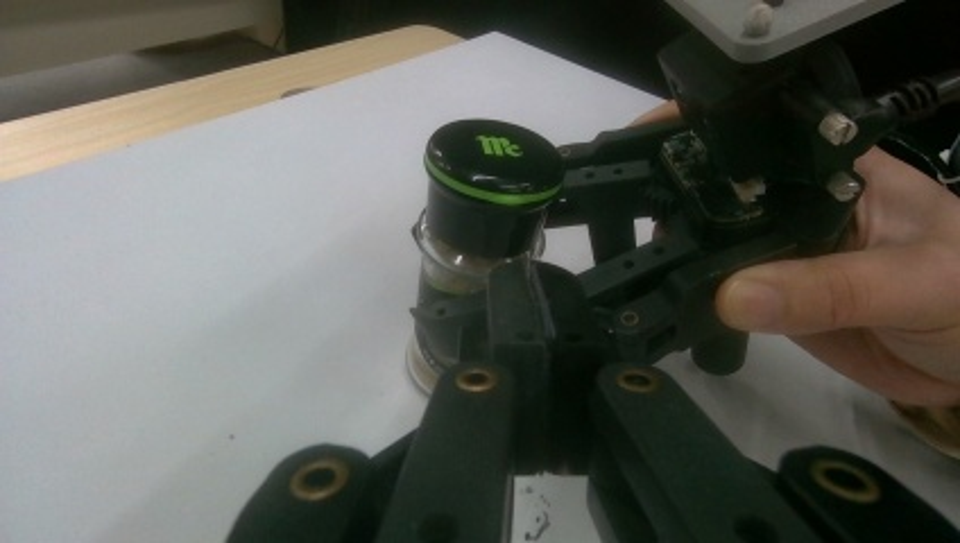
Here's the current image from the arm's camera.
Prompt: 0.07 meters of clearance, enough for the black lid near x=494, y=168?
Response: Yes

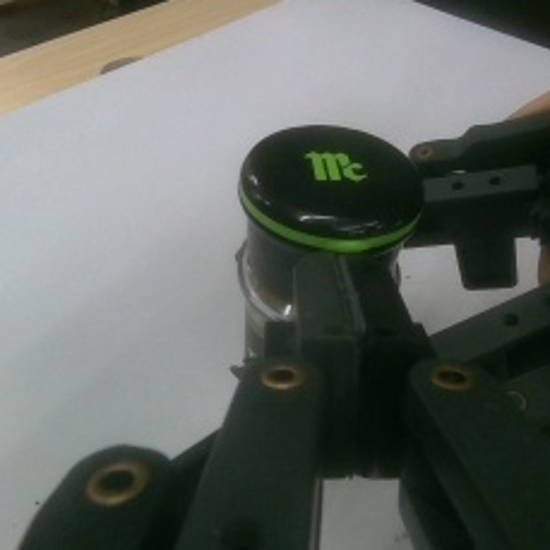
Prompt: 0.05 meters of clearance, enough for the round glossy black lid near x=330, y=183?
Response: Yes

